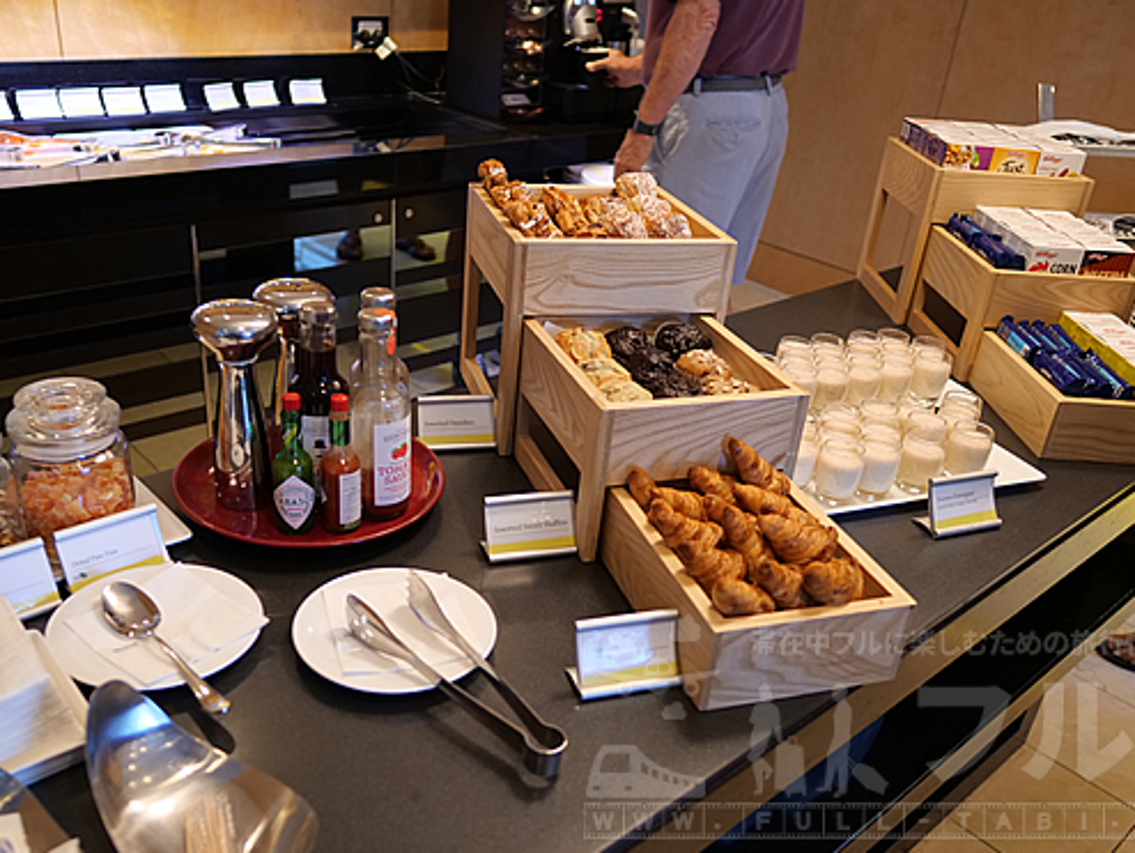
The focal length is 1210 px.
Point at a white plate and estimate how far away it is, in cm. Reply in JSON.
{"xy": [19, 769], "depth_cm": 94.8}
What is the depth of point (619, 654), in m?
1.11
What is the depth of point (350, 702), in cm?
107.2
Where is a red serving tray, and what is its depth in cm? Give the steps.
Position in the image: (265, 518)
Opposite edges: (178, 504), (437, 502)
Apparent size = √((437 - 178)² + (504 - 502)²) = 259 px
Actual size ≈ 27.7 cm
Depth = focal length × actual size / apparent size = 1210 × 27.7 / 259 = 129.4 cm
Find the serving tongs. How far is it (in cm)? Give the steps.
Position in the image: (524, 739)
Opposite edges: (348, 605), (559, 759)
Apparent size = √((559 - 348)² + (759 - 605)²) = 261 px
Actual size ≈ 22.0 cm
Depth = focal length × actual size / apparent size = 1210 × 22.0 / 261 = 102.0 cm
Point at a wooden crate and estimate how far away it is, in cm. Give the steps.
Position in the image: (757, 638)
Opposite edges: (603, 559), (897, 665)
Apparent size = √((897 - 603)² + (665 - 559)²) = 313 px
Actual size ≈ 28.5 cm
Depth = focal length × actual size / apparent size = 1210 × 28.5 / 313 = 110.2 cm
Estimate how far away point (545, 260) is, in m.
1.36
